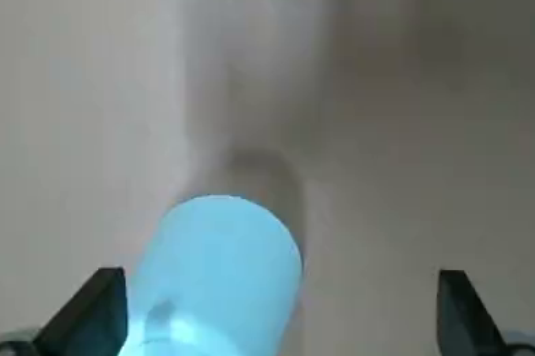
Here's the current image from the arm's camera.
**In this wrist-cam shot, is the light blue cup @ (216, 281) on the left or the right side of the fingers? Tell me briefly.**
Should be left.

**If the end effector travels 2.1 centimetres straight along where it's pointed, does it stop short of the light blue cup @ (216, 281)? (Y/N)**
Y

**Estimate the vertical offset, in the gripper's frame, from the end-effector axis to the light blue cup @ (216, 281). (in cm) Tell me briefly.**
You need 1.6 centimetres down.

